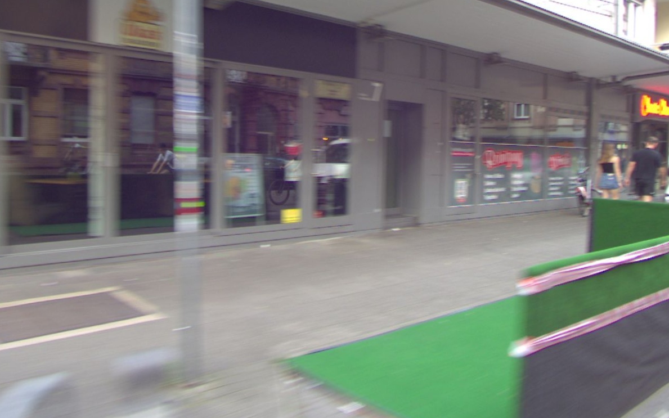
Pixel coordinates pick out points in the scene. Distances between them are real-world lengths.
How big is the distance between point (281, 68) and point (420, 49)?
338cm

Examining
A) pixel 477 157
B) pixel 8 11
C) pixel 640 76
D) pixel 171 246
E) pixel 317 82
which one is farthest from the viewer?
pixel 640 76

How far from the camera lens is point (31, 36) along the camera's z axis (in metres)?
5.62

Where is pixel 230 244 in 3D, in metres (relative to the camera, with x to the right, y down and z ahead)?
(-1.43, 0.47, 7.62)

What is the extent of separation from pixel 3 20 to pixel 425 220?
7620 millimetres

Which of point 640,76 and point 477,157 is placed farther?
point 640,76

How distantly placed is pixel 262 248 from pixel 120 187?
235 centimetres

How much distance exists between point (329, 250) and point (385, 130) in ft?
11.2

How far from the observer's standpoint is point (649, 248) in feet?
22.9

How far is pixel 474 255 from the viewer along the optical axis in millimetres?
8093

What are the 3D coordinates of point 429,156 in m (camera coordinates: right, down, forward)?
(1.74, -0.94, 10.57)

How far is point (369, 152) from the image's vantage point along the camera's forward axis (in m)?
9.47

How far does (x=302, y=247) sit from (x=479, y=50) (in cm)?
606

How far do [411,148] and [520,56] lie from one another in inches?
153

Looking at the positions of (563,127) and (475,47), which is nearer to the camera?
(475,47)

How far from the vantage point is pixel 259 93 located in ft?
37.7

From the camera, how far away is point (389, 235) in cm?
935

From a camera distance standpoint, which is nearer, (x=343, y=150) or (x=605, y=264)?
(x=605, y=264)

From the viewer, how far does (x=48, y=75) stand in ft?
33.9

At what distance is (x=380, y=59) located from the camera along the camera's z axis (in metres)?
9.48

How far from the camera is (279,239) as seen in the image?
820 cm

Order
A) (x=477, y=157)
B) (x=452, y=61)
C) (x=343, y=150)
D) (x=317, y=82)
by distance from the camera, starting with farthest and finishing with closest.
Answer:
(x=477, y=157) > (x=452, y=61) > (x=343, y=150) > (x=317, y=82)

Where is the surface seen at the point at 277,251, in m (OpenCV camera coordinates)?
(-0.79, 0.55, 7.64)
